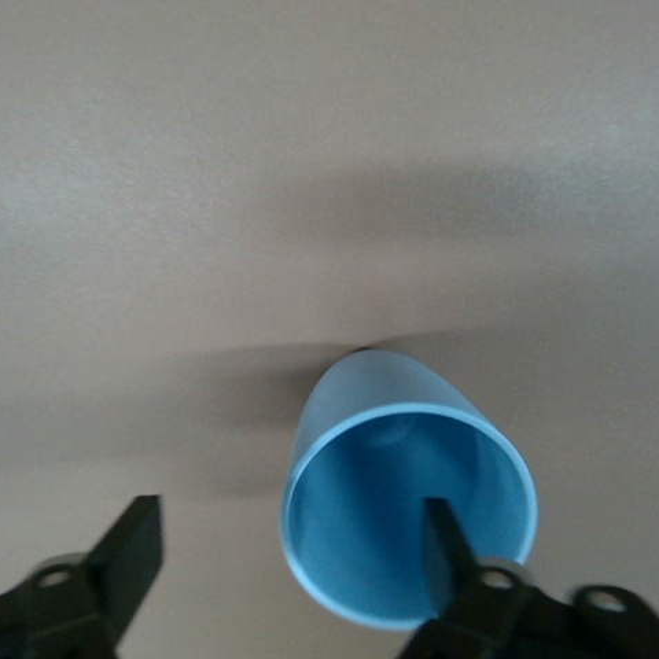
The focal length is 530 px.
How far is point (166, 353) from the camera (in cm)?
24.1
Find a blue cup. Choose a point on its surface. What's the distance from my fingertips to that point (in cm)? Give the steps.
Where the fingertips would meet: at (290, 536), depth ≈ 16.4 cm
Blue cup: at (389, 435), depth ≈ 25.4 cm
Forward = object depth - fingertip depth = 25.4 - 16.4 = 9.0 cm
Right of the fingertips ≈ 4.1 cm
Down from the fingertips ≈ -1.4 cm
Total distance = √(forward² + right² + down²) = √(9.0² + 4.1² + (-1.4)²) = 10.0 cm
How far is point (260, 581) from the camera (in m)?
0.272
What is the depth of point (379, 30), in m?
0.214
